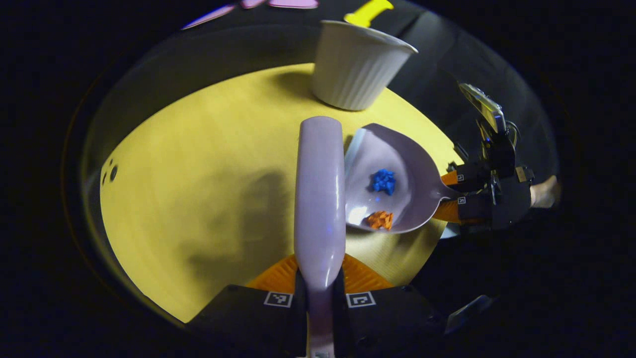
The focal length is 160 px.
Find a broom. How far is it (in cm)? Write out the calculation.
Location: (319, 199)
Edge pixels: (294, 237), (345, 237)
Apparent span = 345 − 294 = 51 px
Physical span ≈ 3.7 cm
Distance = focal length × physical span ÷ apparent span = 160 × 3.7 ÷ 51 = 11.6 cm
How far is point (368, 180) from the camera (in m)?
0.255
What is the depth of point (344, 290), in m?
0.076
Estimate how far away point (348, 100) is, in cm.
29.9
